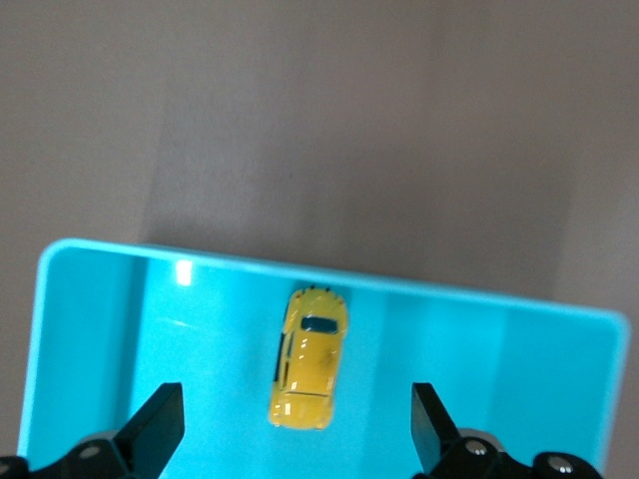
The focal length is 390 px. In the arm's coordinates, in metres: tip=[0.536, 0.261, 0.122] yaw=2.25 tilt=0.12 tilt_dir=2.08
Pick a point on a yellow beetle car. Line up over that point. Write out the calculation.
Yellow beetle car: pixel (316, 319)
Going straight down, the gripper lands at: (290, 320)
Error right in the image ≈ 0.017 m
Error up in the image ≈ 0.002 m
Image right, in the arm's axes = (cos(yaw), sin(yaw)) = (cos(2.25), sin(2.25)) = (-0.628, 0.778)
Image up, in the arm's axes = (-sin(yaw), cos(yaw)) = (-0.778, -0.628)
Move = error right * image right + error up * image up = 0.017 * (-0.628, 0.778) + 0.002 * (-0.778, -0.628) = (-0.012, 0.012) m
Goal = tip + move = (0.536, 0.261) + (-0.012, 0.012) = (0.524, 0.273) m
Distance to move = sqrt((-0.012)^2 + 0.012^2) = 0.017 m
Already lined up (within 0.02 m)? 0.017 < 0.02, so yes
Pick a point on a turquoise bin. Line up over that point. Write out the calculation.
Turquoise bin: pixel (132, 318)
Going straight down, the gripper lands at: (290, 320)
Error right in the image ≈ -0.113 m
Error up in the image ≈ -0.001 m
Image right, in the arm's axes = (cos(yaw), sin(yaw)) = (cos(2.25), sin(2.25)) = (-0.628, 0.778)
Image up, in the arm's axes = (-sin(yaw), cos(yaw)) = (-0.778, -0.628)
Move = error right * image right + error up * image up = -0.113 * (-0.628, 0.778) + (-0.001) * (-0.778, -0.628) = (0.072, -0.087) m
Goal = tip + move = (0.536, 0.261) + (0.072, -0.087) = (0.608, 0.174) m
Distance to move = sqrt(0.072^2 + (-0.087)^2) = 0.113 m
Already lined up (within 0.02 m)? 0.113 >= 0.02, so no
